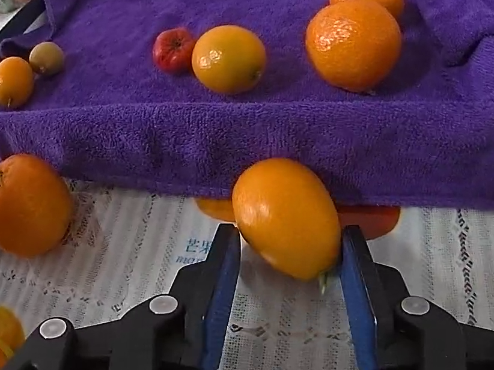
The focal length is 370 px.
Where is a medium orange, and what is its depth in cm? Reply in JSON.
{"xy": [353, 40], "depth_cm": 14.8}
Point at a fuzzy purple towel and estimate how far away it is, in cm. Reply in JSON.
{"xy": [460, 127], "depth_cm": 11.0}
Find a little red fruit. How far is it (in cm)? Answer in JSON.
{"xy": [173, 45], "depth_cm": 18.0}
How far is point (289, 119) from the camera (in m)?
0.119
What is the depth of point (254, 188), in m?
0.114
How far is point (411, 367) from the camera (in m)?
0.060
